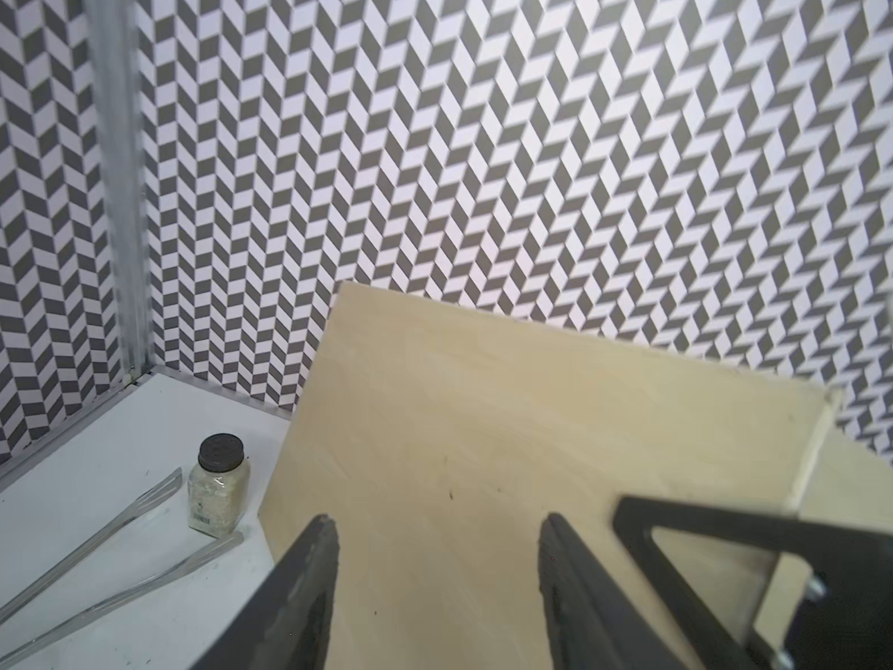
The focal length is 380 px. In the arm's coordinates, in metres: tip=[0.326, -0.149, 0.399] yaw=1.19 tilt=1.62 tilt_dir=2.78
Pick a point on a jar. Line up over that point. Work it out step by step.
Jar: at (218, 483)
Where the gripper would land: below the image
Offset right in the image ≈ -0.114 m
Offset up in the image ≈ 0.249 m
Image right, in the arm's axes = (cos(yaw), sin(yaw)) = (cos(1.19), sin(1.19)) = (0.372, 0.928)
Image up, in the arm's axes = (-sin(yaw), cos(yaw)) = (-0.928, 0.372)
Move = offset right · image right + offset up · image up = -0.114 · (0.372, 0.928) + 0.249 · (-0.928, 0.372) = (-0.273, -0.013) m
Target = tip + move = (0.326, -0.149) + (-0.273, -0.013) = (0.053, -0.162) m
Length of the move = √((-0.273)² + (-0.013)²) = 0.273 m
Lined up already (within 0.02 m)? 0.273 ≥ 0.02, so no
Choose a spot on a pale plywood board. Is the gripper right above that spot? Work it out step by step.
Pale plywood board: at (472, 422)
Where the gripper would land: below the image
Offset right in the image ≈ 0.058 m
Offset up in the image ≈ 0.129 m
Image right, in the arm's axes = (cos(yaw), sin(yaw)) = (cos(1.19), sin(1.19)) = (0.372, 0.928)
Image up, in the arm's axes = (-sin(yaw), cos(yaw)) = (-0.928, 0.372)
Move = offset right · image right + offset up · image up = 0.058 · (0.372, 0.928) + 0.129 · (-0.928, 0.372) = (-0.098, 0.102) m
Target = tip + move = (0.326, -0.149) + (-0.098, 0.102) = (0.228, -0.047) m
Length of the move = √((-0.098)² + 0.102²) = 0.141 m
Lined up (within 0.02 m)? 0.141 ≥ 0.02, so no
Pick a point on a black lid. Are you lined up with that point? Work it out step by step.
Black lid: at (222, 448)
Where the gripper would land: below the image
Offset right in the image ≈ -0.125 m
Offset up in the image ≈ 0.280 m
Image right, in the arm's axes = (cos(yaw), sin(yaw)) = (cos(1.19), sin(1.19)) = (0.372, 0.928)
Image up, in the arm's axes = (-sin(yaw), cos(yaw)) = (-0.928, 0.372)
Move = offset right · image right + offset up · image up = -0.125 · (0.372, 0.928) + 0.280 · (-0.928, 0.372) = (-0.306, -0.012) m
Target = tip + move = (0.326, -0.149) + (-0.306, -0.012) = (0.020, -0.161) m
Length of the move = √((-0.306)² + (-0.012)²) = 0.306 m
Lined up (within 0.02 m)? 0.306 ≥ 0.02, so no
